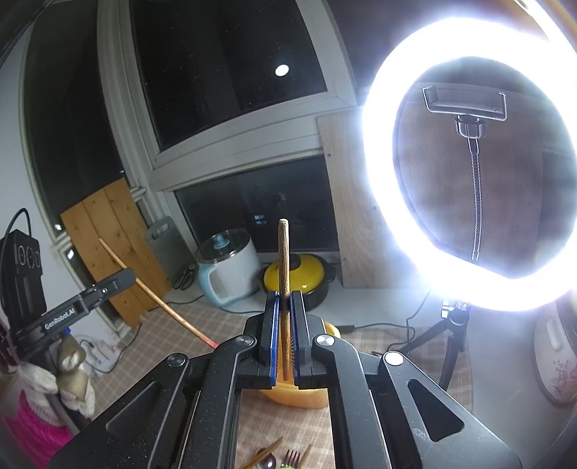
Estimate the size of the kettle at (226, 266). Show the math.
Real span ≈ 19.7 cm
Edge pixels: (214, 235), (240, 300)
Span in pixels = √((240 − 214)² + (300 − 235)²) = 70 px
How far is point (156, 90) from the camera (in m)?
0.526
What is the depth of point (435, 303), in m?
0.409
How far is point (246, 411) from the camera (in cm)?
31.9
